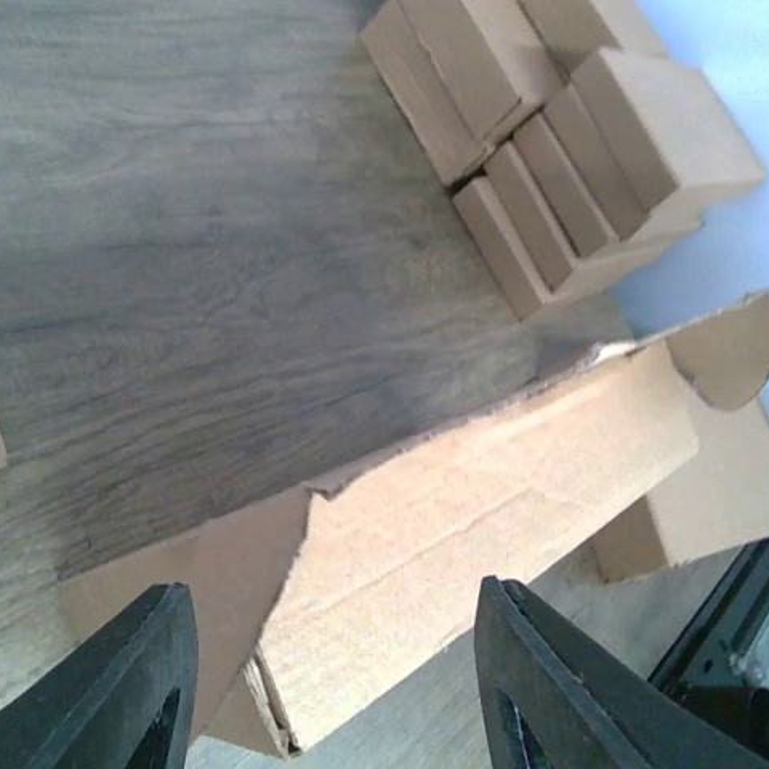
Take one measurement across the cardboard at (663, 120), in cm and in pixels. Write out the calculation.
Actual size ≈ 15.6 cm
Opposite edges: (622, 53), (714, 203)
Apparent size = √((714 - 622)² + (203 - 53)²) = 176 px
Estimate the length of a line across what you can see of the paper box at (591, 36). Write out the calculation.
Actual size ≈ 11.7 cm
Opposite edges: (540, 36), (659, 36)
Apparent size = 659 - 540 = 119 px
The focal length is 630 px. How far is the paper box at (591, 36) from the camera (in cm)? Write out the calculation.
Depth = focal length × actual size / apparent size = 630 × 11.7 / 119 = 61.9 cm
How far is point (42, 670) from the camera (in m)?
0.286
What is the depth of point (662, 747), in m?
0.051
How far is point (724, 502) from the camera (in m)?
0.531
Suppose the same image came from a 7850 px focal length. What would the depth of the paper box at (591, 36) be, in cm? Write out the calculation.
Depth = focal length × actual size / apparent size = 7850 × 11.7 / 119 = 771.8 cm
